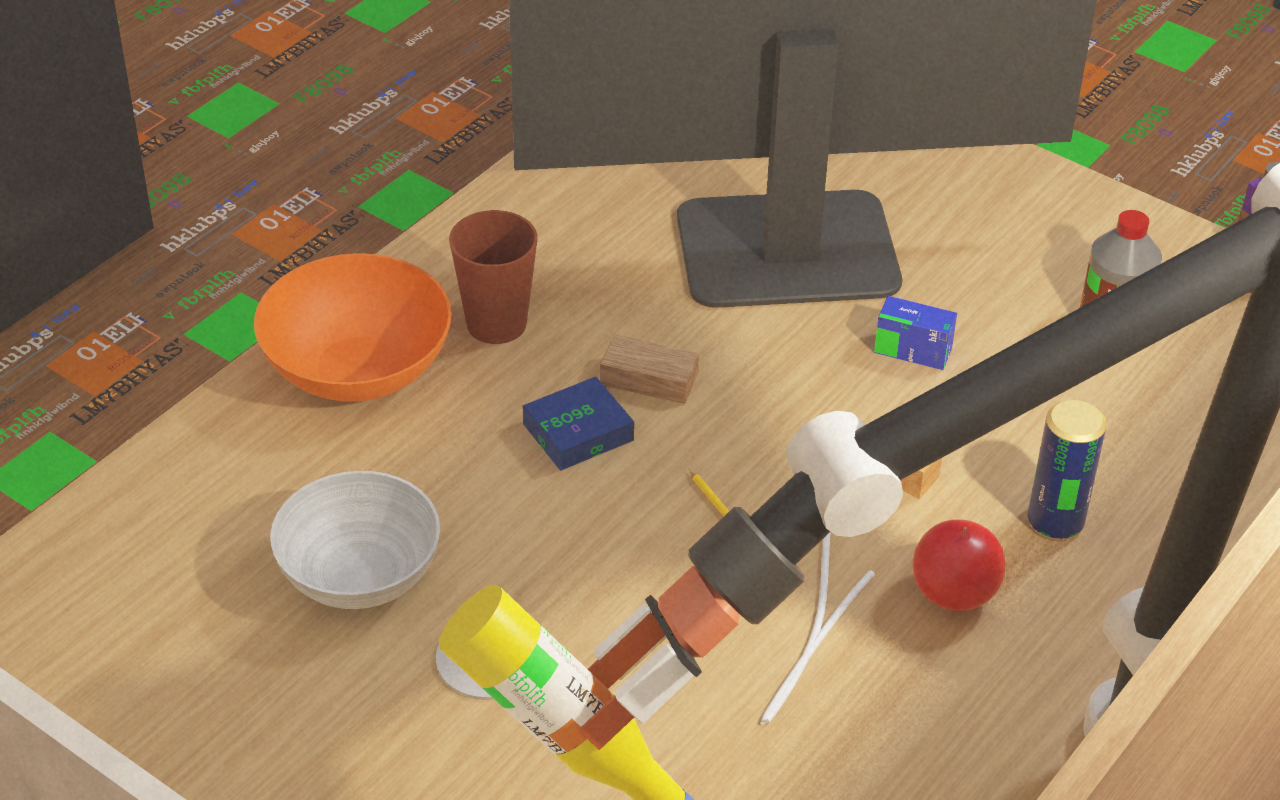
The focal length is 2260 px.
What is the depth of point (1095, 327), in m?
1.55
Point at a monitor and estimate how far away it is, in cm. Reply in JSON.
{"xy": [788, 113], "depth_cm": 220.3}
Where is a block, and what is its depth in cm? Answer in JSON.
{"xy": [649, 368], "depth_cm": 218.9}
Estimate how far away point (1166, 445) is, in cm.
216.6
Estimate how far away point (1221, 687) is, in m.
1.34
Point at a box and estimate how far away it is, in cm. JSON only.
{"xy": [578, 423], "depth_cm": 213.7}
